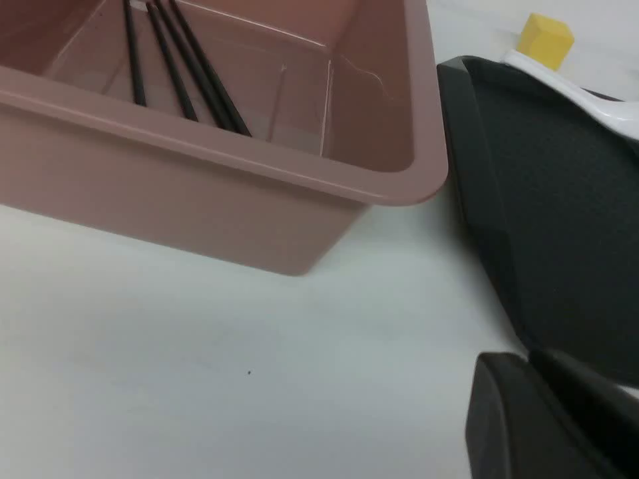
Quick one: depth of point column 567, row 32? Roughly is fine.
538 mm
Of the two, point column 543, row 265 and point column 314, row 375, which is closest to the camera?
point column 314, row 375
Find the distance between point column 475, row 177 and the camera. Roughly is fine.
342 mm
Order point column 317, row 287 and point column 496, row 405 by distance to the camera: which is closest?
point column 496, row 405
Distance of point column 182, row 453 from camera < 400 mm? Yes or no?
yes
